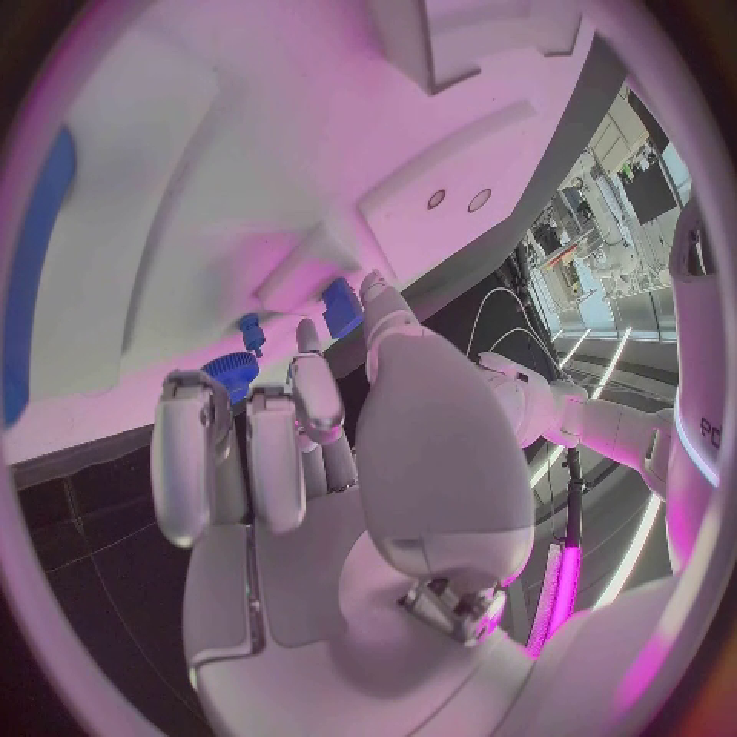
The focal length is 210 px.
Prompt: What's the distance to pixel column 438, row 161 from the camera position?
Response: 77 millimeters.

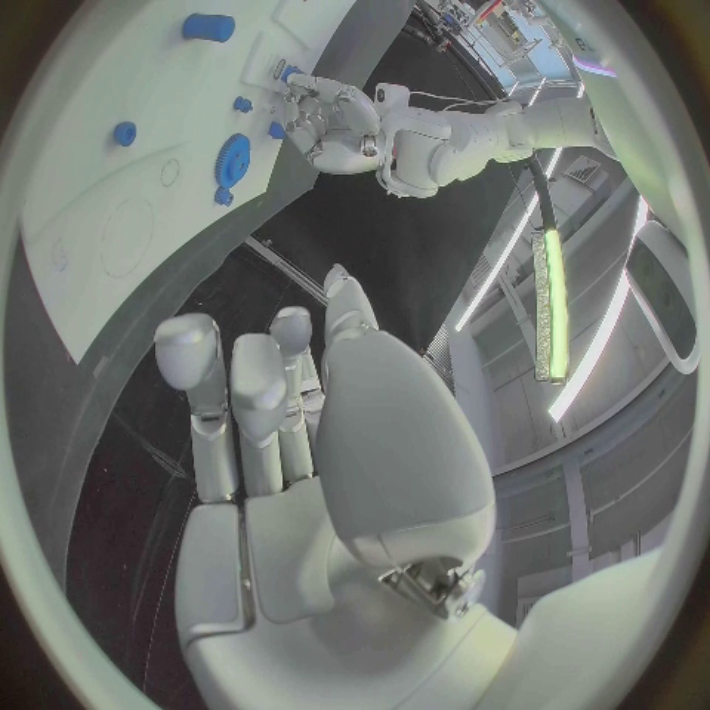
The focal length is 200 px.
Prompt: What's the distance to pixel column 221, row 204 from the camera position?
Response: 219 millimeters.

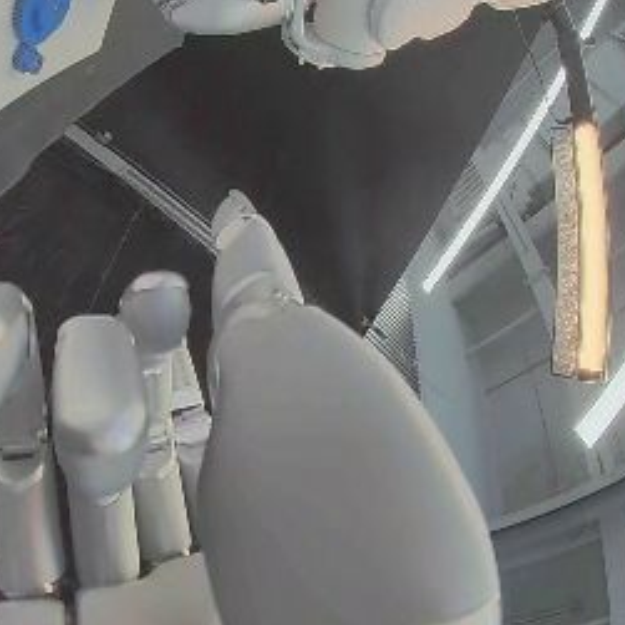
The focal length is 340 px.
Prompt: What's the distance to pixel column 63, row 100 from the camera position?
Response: 307 millimeters.

